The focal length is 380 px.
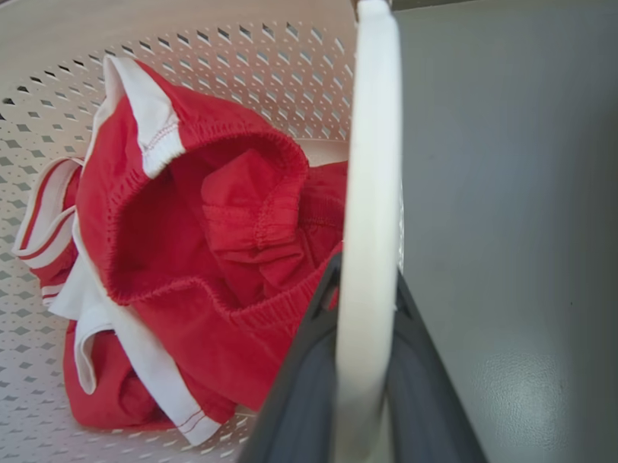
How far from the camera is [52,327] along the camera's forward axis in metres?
0.267

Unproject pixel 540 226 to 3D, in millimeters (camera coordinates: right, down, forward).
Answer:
(150, -3, 227)

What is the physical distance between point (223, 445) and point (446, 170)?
21.7cm

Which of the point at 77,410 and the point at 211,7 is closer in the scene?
the point at 211,7

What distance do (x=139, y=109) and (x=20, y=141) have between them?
14.1cm

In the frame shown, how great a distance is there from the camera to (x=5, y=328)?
0.257 m

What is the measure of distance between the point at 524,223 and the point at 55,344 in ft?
1.065

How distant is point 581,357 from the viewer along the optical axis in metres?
0.208

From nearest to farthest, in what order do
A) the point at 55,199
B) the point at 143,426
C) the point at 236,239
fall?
the point at 236,239 → the point at 143,426 → the point at 55,199

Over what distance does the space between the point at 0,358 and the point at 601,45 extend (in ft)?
1.458

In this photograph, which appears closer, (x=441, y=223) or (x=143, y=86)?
(x=143, y=86)

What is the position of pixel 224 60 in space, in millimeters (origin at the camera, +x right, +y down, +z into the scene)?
(-44, -91, 201)

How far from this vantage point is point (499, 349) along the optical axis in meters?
0.228

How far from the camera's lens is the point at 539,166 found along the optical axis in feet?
0.761

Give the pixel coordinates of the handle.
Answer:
[367, 210]

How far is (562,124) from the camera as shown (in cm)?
23.0

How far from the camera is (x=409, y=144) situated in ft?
0.872

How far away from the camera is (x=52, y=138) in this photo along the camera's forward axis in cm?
25.9
